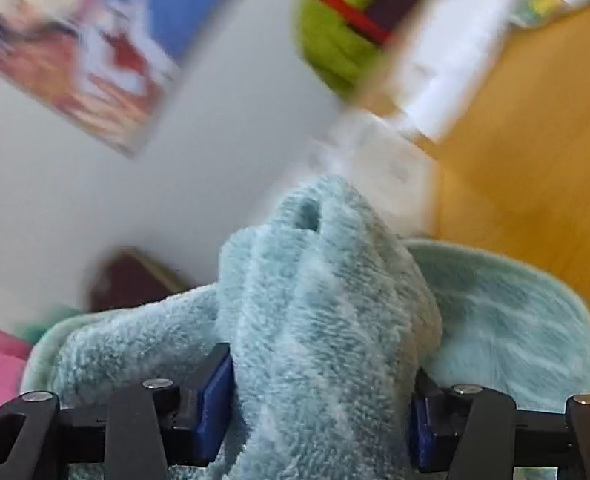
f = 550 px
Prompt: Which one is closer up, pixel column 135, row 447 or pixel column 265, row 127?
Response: pixel column 135, row 447

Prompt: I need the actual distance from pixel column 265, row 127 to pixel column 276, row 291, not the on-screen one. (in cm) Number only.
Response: 156.4

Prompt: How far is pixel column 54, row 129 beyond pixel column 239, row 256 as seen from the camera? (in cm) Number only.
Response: 150.3

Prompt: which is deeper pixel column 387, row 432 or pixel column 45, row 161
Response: pixel column 45, row 161

